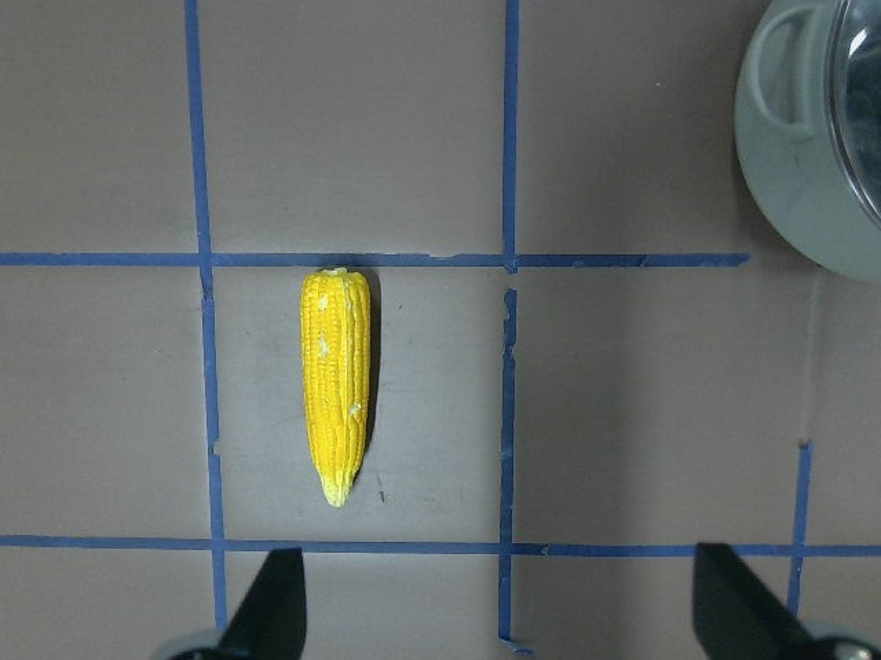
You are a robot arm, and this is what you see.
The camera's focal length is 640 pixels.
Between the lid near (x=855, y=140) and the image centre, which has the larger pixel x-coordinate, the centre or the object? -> The object.
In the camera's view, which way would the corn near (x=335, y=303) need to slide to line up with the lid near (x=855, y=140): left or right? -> Right.
